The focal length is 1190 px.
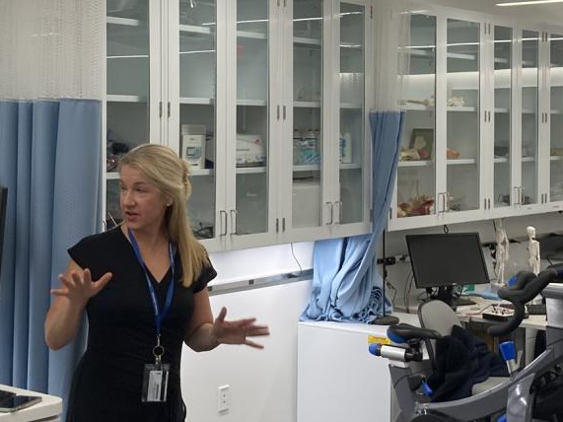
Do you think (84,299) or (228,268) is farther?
(228,268)

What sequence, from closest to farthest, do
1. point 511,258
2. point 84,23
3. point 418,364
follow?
point 84,23, point 418,364, point 511,258

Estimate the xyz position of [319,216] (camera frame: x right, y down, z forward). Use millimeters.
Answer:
(179, 26, 5505)

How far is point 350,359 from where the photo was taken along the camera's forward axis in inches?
216

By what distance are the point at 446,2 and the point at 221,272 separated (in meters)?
2.24

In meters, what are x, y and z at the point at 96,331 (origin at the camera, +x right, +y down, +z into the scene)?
(-0.49, 0.32, 3.16)

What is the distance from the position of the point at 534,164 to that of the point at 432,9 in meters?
1.47

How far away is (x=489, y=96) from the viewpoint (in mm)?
6631

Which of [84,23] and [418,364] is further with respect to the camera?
[418,364]

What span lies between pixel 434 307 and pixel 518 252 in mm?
2959

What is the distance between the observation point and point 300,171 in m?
5.42

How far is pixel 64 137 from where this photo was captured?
380cm

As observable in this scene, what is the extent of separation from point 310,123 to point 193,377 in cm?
127

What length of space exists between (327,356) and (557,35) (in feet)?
9.64

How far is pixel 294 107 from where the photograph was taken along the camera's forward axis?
537 centimetres

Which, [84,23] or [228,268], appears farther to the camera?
[228,268]

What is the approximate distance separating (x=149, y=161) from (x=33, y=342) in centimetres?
96

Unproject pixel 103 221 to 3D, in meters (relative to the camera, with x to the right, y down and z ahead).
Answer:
(-0.58, 0.03, 3.89)

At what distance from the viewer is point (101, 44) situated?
3.93 m

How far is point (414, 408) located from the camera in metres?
4.73

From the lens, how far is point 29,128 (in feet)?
12.6

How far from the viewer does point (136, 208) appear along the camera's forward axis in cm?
318

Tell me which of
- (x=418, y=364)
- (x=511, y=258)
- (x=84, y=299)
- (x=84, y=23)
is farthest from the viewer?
(x=511, y=258)
